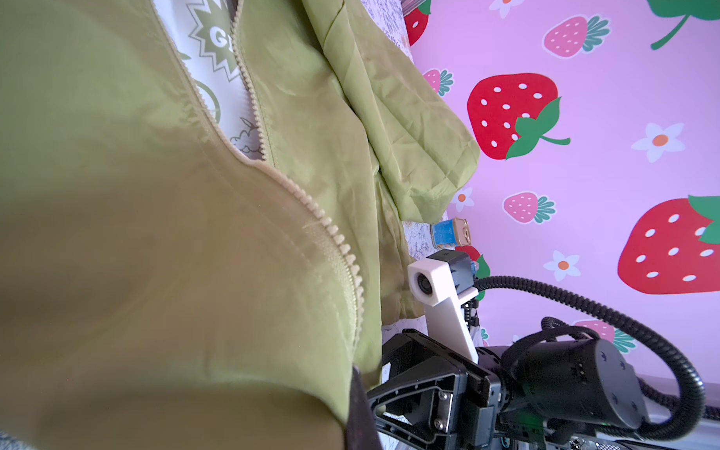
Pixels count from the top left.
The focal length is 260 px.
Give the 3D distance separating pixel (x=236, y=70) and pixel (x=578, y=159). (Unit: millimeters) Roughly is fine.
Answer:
About 662 millimeters
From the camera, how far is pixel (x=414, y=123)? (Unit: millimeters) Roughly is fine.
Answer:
About 369 millimeters
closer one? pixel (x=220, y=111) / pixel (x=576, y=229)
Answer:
Pixel (x=220, y=111)
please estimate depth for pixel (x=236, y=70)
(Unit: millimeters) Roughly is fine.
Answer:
About 177 millimeters
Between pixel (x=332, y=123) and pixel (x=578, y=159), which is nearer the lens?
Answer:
Pixel (x=332, y=123)
